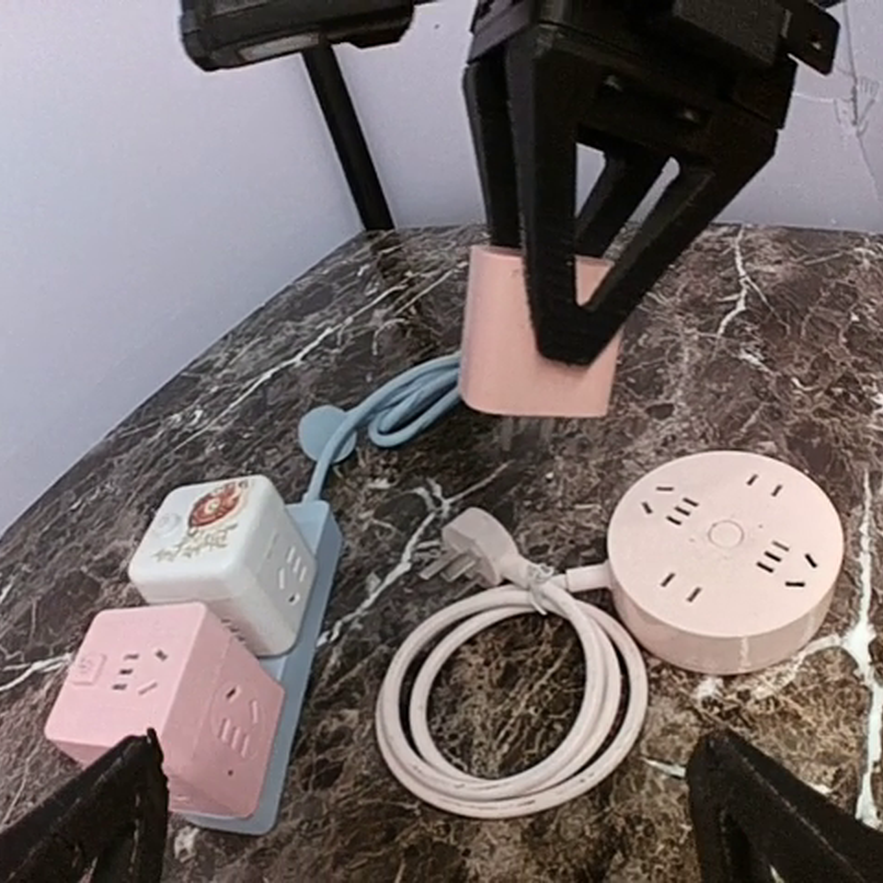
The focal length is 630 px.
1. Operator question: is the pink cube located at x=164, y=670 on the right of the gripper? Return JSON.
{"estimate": false}
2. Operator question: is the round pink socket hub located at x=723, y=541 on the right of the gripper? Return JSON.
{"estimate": true}
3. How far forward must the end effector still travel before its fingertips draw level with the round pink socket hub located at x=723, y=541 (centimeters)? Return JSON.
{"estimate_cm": 13.5}
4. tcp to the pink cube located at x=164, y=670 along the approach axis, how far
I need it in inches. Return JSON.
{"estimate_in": 3.0}
